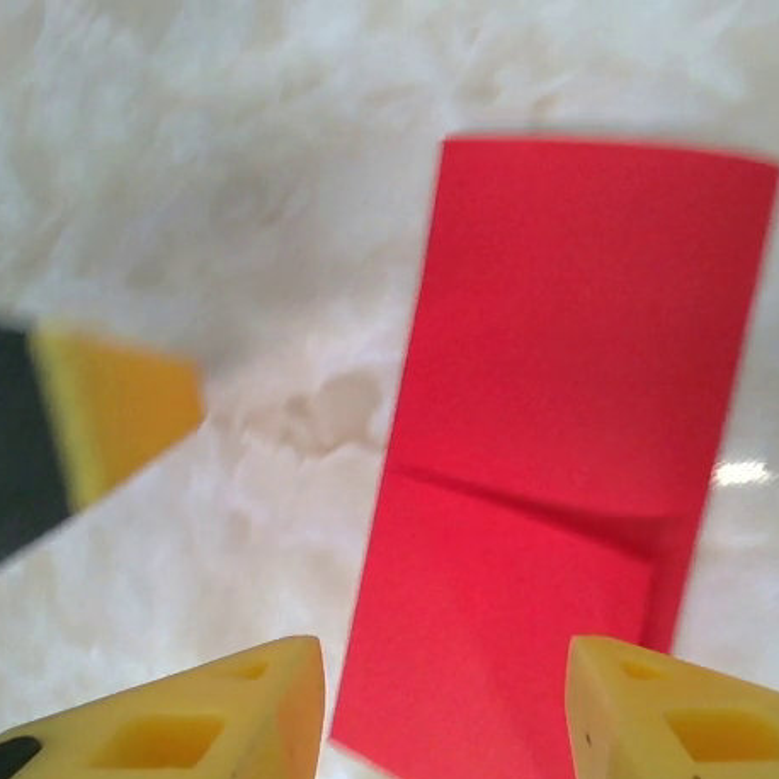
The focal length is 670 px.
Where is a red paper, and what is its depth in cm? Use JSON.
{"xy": [591, 271], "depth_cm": 18.0}
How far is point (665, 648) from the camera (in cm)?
16.7
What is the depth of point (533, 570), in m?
0.184
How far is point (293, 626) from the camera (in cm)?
22.3
